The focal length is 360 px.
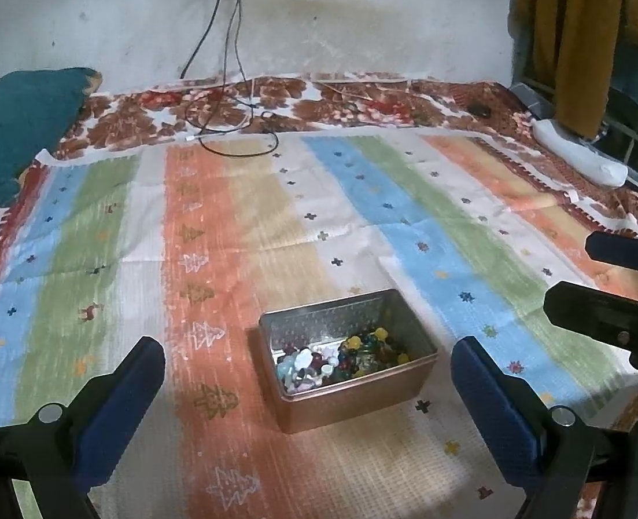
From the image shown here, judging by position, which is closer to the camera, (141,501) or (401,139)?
(141,501)

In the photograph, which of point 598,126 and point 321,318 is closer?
point 321,318

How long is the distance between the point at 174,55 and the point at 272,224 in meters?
0.781

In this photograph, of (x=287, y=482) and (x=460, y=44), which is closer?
(x=287, y=482)

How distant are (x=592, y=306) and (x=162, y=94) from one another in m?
1.130

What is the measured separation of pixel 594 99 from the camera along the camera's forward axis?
2.719 ft

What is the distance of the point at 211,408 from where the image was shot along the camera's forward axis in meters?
0.289

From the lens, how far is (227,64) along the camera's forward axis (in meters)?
0.979

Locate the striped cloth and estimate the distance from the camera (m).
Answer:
(209, 278), 0.428 m

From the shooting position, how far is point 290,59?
102.3 centimetres

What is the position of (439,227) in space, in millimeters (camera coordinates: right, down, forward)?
(199, -52, 565)

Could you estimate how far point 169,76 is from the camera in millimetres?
945

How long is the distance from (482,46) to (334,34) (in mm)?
638

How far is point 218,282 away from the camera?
0.427 metres

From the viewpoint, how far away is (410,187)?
66.7 centimetres

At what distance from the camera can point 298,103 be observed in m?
0.964

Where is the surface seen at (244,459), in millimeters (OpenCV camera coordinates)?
(-60, 166, 258)

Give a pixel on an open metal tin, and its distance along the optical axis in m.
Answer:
(408, 333), 0.338 m

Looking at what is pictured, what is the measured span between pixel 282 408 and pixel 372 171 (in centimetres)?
55.4

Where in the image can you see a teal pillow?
[0, 133]
